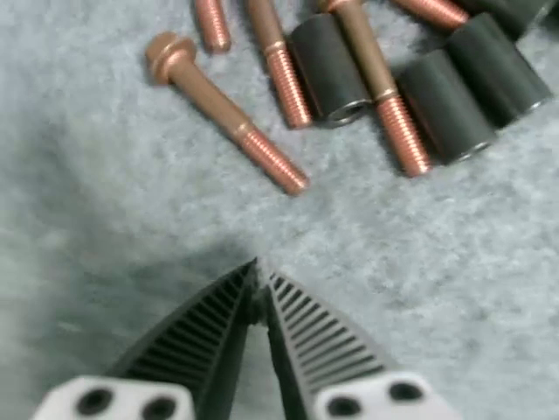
(1) How much further away from here is the surface at (44, 115) than the black sleeves near (327, 70) (m)? Roughly is fine. Tell me briefly.
Solution: Around 0.03 metres deeper.
(2) Depth estimate for the grey carpet near (95, 211), please. [m] Roughly is fine. Answer in a sentence.
Solution: The depth is 0.15 metres.
(3) Which is the more distant of the surface at (23, 262) and the surface at (522, 249)? Answer in a sentence.
Solution: The surface at (23, 262) is farther.
(4) Taking the surface at (406, 344) as the reference, how far behind it is the surface at (40, 51) in depth (m)? Roughly is fine. Answer in a sentence.
Solution: It's 0.03 metres farther away.
(5) From this vantage point, how far off is the surface at (246, 257) (m)? Roughly is fine. Answer in a sentence.
Solution: The depth is 0.14 metres.
(6) What's the depth of the surface at (164, 312) in this frame (m)? Roughly is fine. Tell me briefly.
Solution: Approximately 0.14 metres.
(7) How far does the grey carpet near (95, 211) sit from the black sleeves near (327, 70) (m)? Roughly is fine. Answer in a sentence.
Solution: I get 0.10 metres.
(8) Distance from the surface at (40, 51) to the surface at (164, 312) (m)? Roughly is fine. Answer in a sentence.
Solution: That's roughly 0.11 metres.
